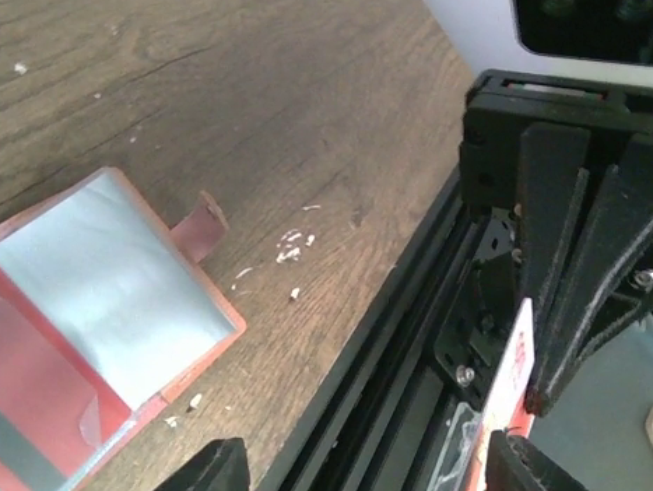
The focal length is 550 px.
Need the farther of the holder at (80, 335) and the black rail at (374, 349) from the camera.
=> the black rail
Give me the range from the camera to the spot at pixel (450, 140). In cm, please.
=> 52.7 cm
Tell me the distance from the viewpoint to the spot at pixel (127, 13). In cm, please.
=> 32.9 cm
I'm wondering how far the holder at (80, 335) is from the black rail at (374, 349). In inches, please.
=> 7.4 in
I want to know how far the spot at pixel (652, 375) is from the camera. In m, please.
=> 0.647 m
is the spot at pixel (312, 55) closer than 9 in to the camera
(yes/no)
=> no
